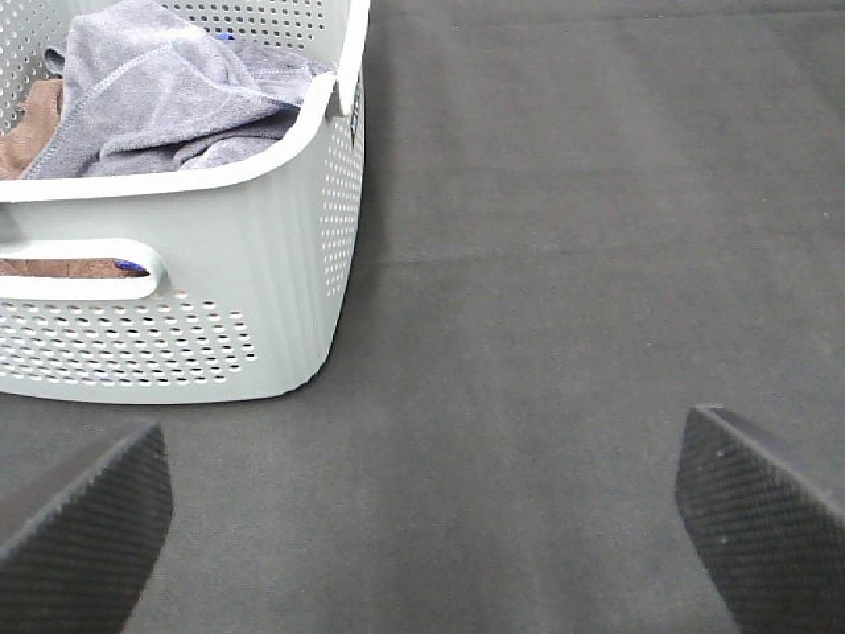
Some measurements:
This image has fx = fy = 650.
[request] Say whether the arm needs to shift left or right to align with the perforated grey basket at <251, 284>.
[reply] left
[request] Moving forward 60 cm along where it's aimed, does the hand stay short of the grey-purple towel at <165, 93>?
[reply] nope
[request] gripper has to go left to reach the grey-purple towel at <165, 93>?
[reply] yep
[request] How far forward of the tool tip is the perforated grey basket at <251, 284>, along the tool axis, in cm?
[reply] 18.6 cm
